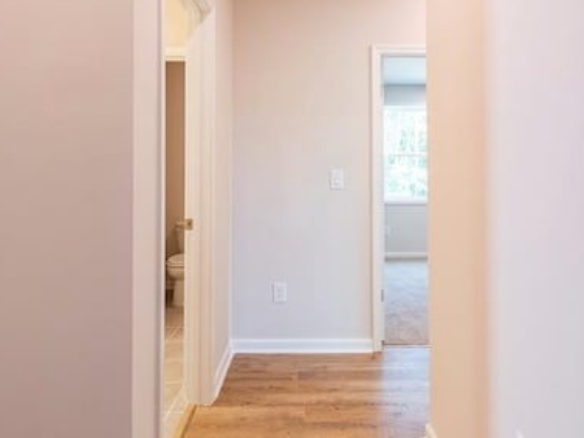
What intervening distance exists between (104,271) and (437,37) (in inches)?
53.2

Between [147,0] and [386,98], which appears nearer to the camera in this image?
[147,0]

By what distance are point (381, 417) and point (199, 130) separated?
1.59m

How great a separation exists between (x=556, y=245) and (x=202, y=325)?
1.69m

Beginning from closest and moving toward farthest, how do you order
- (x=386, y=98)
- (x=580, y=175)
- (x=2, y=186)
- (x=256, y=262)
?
1. (x=580, y=175)
2. (x=2, y=186)
3. (x=256, y=262)
4. (x=386, y=98)

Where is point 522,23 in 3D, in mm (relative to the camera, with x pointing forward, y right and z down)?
(1049, 546, -462)

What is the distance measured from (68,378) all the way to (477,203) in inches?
47.2

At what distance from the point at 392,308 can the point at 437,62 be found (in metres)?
2.80

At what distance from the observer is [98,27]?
1147mm

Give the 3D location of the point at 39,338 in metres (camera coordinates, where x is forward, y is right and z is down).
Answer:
(1.19, -0.64, 0.30)

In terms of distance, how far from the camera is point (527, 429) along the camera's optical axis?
109 cm

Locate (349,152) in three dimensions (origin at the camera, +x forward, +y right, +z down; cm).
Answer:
(290, 37, -43)

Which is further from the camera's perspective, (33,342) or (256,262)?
(256,262)

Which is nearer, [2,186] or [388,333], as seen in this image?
[2,186]

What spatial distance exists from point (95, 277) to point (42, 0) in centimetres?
71

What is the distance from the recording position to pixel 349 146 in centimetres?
289

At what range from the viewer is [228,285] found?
272 centimetres

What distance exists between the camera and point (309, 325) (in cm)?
296

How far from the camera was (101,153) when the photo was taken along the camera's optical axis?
1158mm

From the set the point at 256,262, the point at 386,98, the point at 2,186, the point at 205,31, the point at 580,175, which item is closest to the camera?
the point at 580,175

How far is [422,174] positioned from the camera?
6.75 metres

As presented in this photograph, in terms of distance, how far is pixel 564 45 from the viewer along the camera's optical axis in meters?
0.90

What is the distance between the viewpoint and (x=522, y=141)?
1072 mm
